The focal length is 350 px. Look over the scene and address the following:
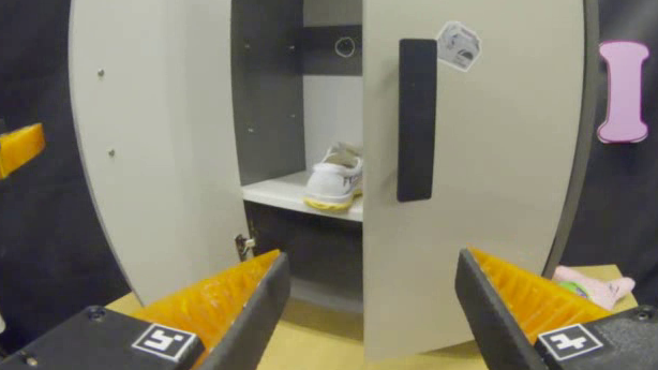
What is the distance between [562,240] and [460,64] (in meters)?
0.31

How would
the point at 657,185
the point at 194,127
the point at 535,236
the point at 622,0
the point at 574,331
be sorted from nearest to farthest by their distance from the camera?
the point at 574,331 < the point at 535,236 < the point at 194,127 < the point at 622,0 < the point at 657,185

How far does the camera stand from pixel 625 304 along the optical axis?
56.0 cm

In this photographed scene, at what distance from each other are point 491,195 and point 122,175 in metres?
0.41

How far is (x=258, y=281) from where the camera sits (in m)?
0.13

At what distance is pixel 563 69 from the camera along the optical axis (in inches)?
11.20

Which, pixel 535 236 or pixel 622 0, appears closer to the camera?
pixel 535 236

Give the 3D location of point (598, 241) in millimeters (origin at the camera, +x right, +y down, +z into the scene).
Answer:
(802, 246, 802)

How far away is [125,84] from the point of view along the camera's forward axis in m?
0.32

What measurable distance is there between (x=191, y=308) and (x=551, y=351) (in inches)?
4.31

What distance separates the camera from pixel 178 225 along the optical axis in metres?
0.44

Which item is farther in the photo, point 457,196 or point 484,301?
point 457,196

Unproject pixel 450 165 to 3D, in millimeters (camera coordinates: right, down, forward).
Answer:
(122, -19, 329)

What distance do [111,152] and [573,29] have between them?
1.735ft

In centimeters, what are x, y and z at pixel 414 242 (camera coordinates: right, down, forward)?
(9.1, 7.4, 36.4)

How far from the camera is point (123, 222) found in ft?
1.15

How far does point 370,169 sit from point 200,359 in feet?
0.88

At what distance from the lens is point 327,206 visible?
48.9 centimetres

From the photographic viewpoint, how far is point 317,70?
70.4 centimetres

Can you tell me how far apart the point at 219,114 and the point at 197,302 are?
423mm

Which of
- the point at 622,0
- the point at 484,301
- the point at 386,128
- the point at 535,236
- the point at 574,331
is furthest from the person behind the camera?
the point at 622,0

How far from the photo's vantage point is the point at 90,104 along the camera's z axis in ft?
0.93

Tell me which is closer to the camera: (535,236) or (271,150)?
(535,236)
